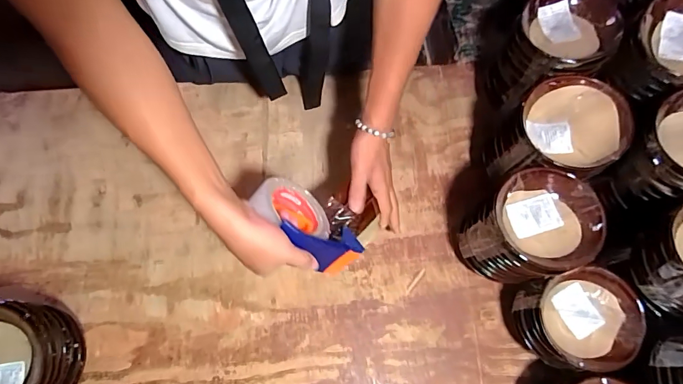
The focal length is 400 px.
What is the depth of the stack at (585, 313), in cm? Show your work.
Edge pixels: (507, 320), (646, 320)
True size ≈ 21.4 cm
Size in the image = 646 − 507 = 139 px
Depth = focal length × true size ÷ size in the image = 400 × 21.4 ÷ 139 = 61.6 cm
